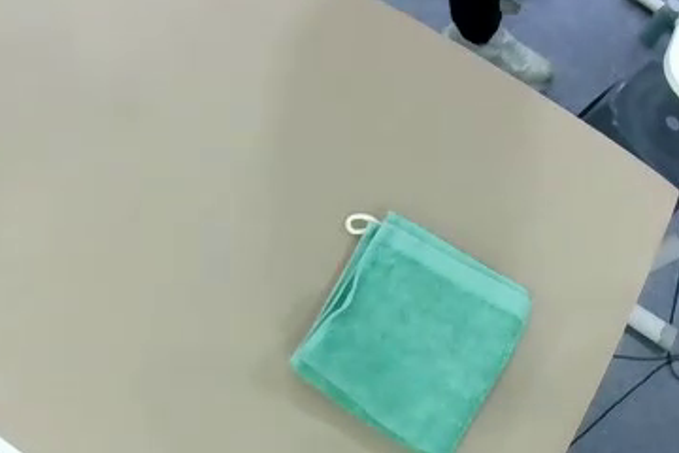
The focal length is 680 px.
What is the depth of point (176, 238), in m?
0.628
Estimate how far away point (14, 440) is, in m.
0.573
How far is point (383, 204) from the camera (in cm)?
66.0
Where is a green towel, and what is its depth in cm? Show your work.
Pixel: (412, 340)
Opposite edges: (364, 420), (461, 253)
Size in the image = √((461 - 364)² + (420 - 253)²) = 193 px
Physical size ≈ 18.0 cm
Distance from the camera = focal length × physical size / size in the image = 680 × 18.0 / 193 = 63.4 cm
